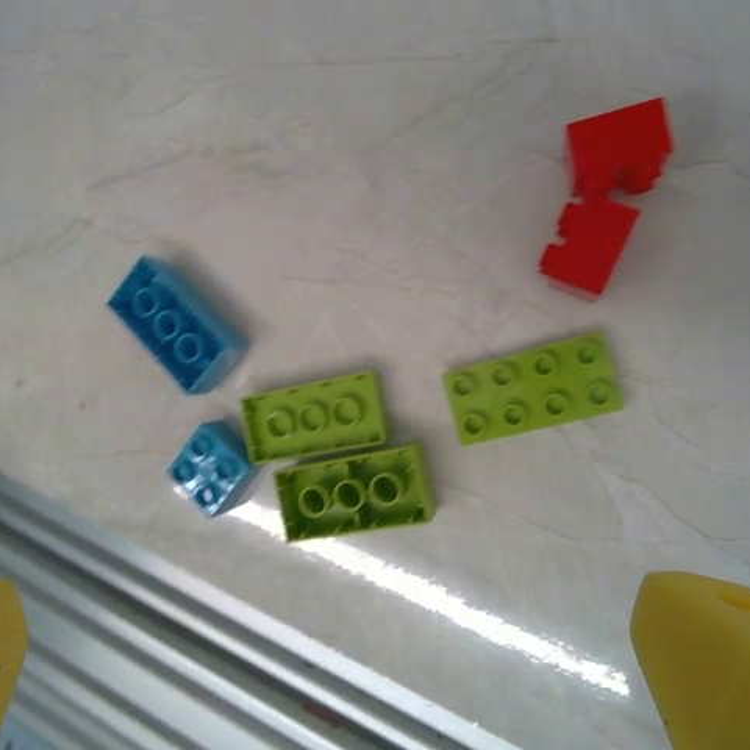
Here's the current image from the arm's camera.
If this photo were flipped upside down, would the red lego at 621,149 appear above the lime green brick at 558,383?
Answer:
No.
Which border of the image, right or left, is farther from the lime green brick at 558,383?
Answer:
Left.
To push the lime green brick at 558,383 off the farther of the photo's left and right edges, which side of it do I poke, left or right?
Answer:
Right.
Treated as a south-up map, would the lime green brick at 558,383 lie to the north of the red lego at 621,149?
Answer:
Yes.
